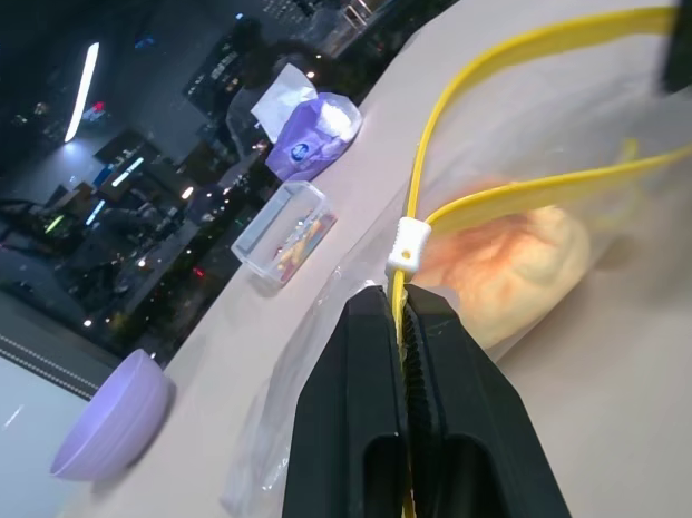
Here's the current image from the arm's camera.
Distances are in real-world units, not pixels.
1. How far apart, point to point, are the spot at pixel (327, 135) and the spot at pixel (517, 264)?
44.9 centimetres
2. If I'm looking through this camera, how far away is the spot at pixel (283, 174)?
60.0 centimetres
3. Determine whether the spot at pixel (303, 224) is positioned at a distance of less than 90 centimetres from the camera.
yes
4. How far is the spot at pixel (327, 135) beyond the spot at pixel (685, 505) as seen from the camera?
46.0 centimetres
